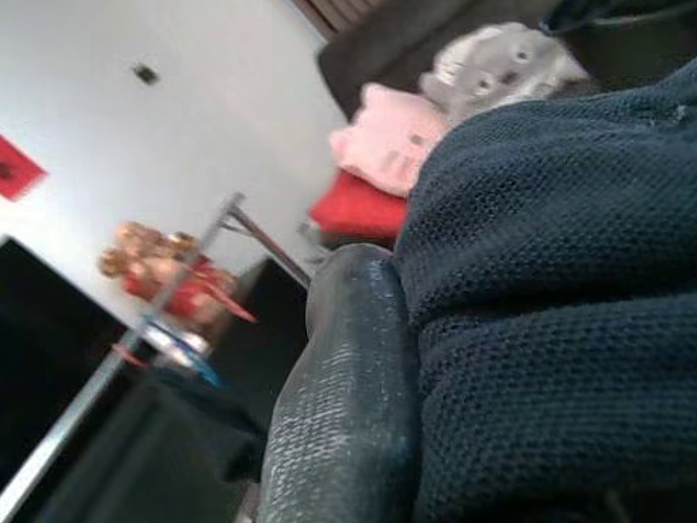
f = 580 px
Prompt: Camera distance of the point at (x=501, y=373)? Roughly is fine.
Response: Approx. 2 inches.

Prompt: Camera distance of the point at (x=601, y=30)? Roughly is fine.
Response: Approx. 33 inches.

Prompt: Camera distance of the point at (x=547, y=373)? Roughly is fine.
Response: Approx. 2 inches.

Prompt: How far are the point at (x=547, y=373) and the point at (x=601, y=30) from each other? Roughly is fine.
Response: Approx. 37 inches.

Prompt: Between the point at (x=379, y=351) and the point at (x=570, y=495), what's the distance? Roughly is fine.
Response: Approx. 1 inch.

